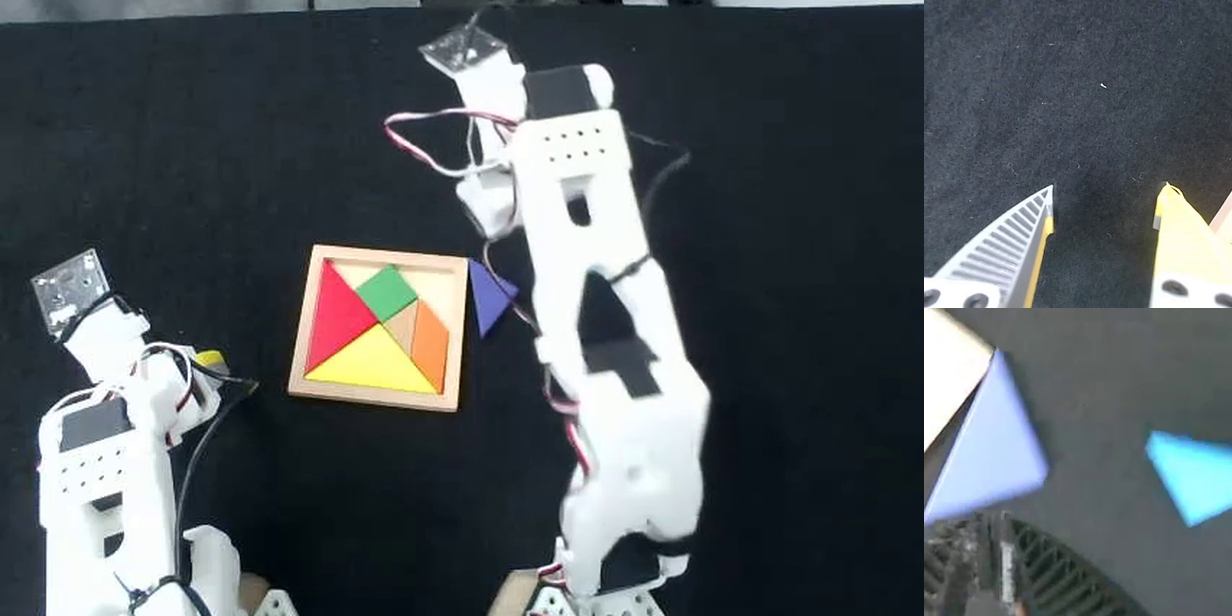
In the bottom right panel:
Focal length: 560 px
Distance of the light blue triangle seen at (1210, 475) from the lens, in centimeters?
~21.0 cm.
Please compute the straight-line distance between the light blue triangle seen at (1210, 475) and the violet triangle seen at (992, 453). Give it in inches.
~3.1 in.
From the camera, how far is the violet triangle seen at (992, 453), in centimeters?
~20.0 cm.
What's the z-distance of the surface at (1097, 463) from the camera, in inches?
~8.1 in.
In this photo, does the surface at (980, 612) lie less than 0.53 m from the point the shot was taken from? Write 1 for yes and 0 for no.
1
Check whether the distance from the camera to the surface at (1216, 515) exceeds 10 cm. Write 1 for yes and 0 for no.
1
